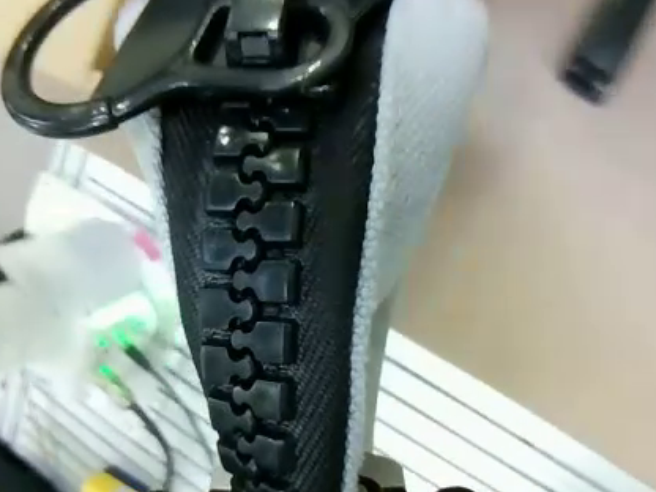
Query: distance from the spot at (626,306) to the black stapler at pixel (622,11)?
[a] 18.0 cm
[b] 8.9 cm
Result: a
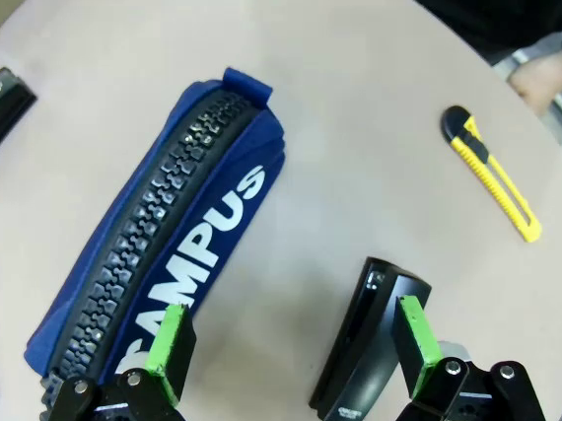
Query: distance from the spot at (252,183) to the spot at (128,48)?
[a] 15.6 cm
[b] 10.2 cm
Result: a
